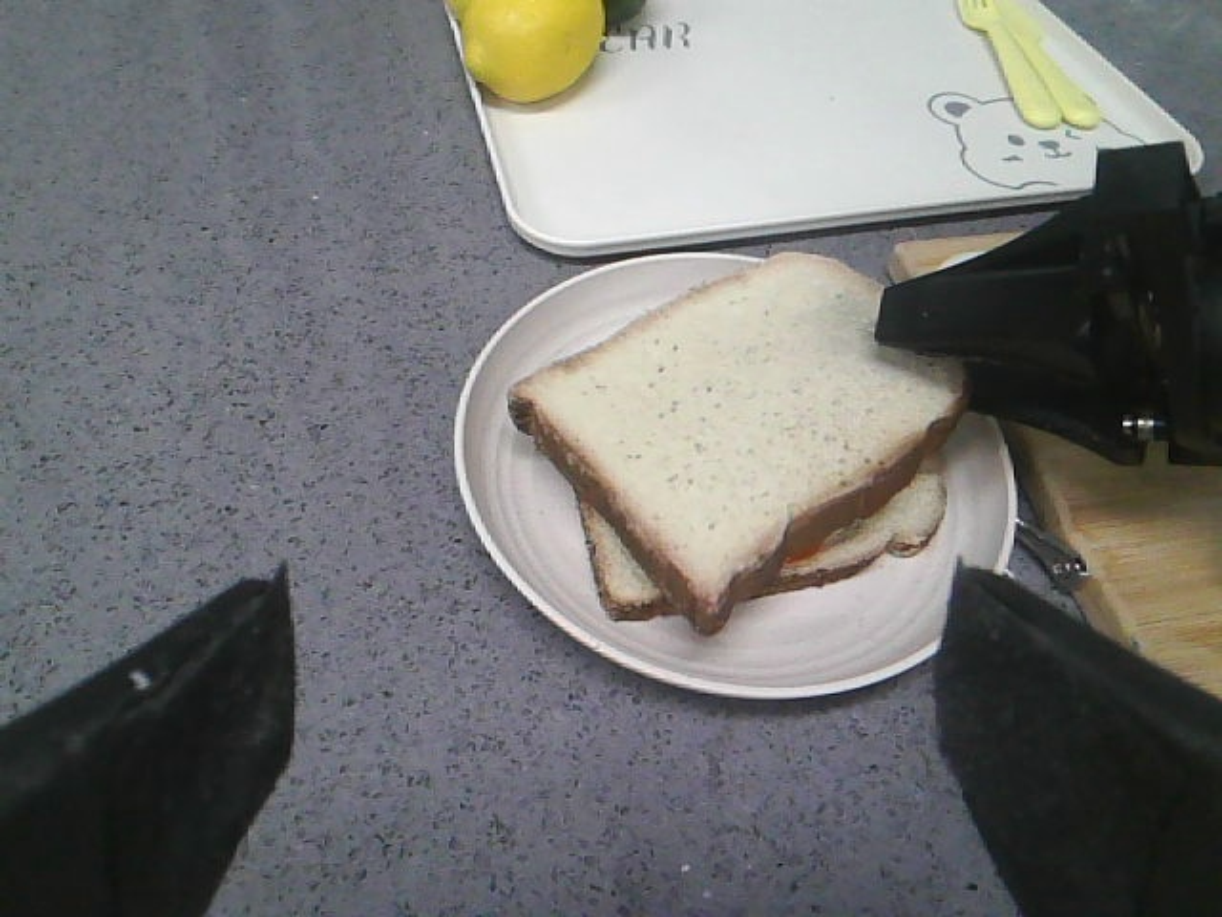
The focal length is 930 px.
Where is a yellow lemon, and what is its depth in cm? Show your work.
Pixel: (527, 48)
Opposite edges: (464, 51), (596, 51)
Span in the image = 596 − 464 = 132 px
Real span ≈ 7.0 cm
Distance from the camera = focal length × real span ÷ span in the image = 930 × 7.0 ÷ 132 = 49.3 cm
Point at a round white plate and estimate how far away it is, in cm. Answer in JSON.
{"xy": [846, 635], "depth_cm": 30.8}
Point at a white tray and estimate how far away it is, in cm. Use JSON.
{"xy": [749, 115], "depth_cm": 52.0}
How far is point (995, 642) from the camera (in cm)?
9.2
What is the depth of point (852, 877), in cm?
26.4
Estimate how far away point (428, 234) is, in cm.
43.6
